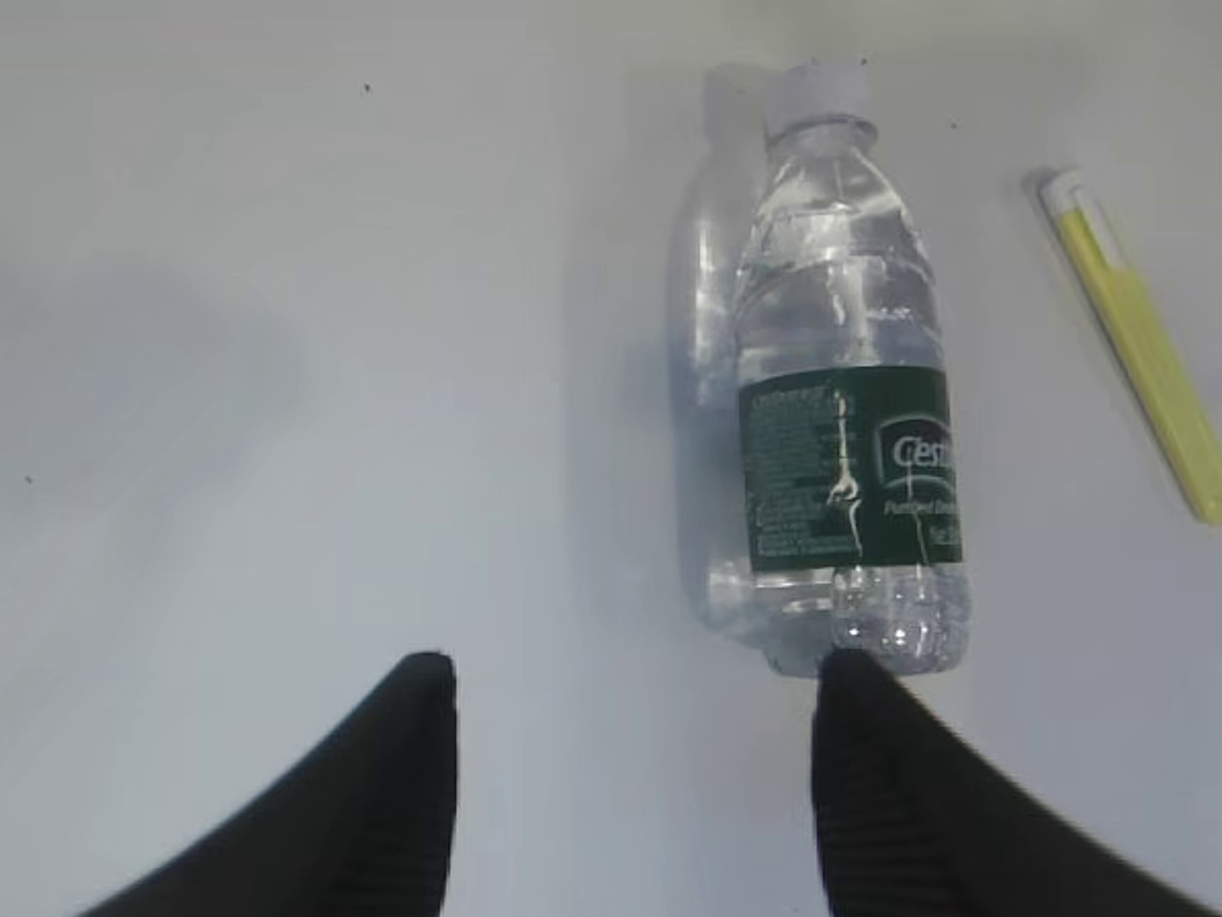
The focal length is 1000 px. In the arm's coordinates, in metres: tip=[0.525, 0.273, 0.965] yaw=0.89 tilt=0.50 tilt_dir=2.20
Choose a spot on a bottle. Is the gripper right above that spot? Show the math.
Bottle: at (848, 455)
Spot straight below the gripper: (541, 628)
Offset right in the image ≈ 0.077 m
Offset up in the image ≈ 0.048 m
Image right, in the arm's axes = (cos(yaw), sin(yaw)) = (cos(0.89), sin(0.89)) = (0.629, 0.777)
Image up, in the arm's axes = (-sin(yaw), cos(yaw)) = (-0.777, 0.629)
Move = offset right × image right + offset up × image up = 0.077 × (0.629, 0.777) + 0.048 × (-0.777, 0.629) = (0.011, 0.090) m
Goal = tip + move = (0.525, 0.273) + (0.011, 0.090) = (0.536, 0.363) m
Distance to move = √(0.011² + 0.090²) = 0.091 m
Lined up (within 0.02 m)? 0.091 ≥ 0.02, so no
